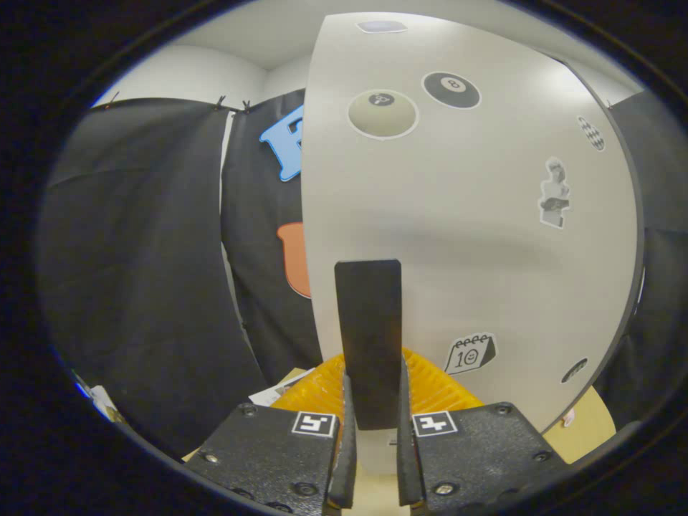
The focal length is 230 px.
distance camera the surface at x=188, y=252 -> Close to 78.1 centimetres.
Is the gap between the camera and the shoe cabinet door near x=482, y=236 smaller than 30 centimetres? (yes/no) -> Yes.
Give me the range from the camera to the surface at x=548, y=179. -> Looks like 13.3 centimetres.
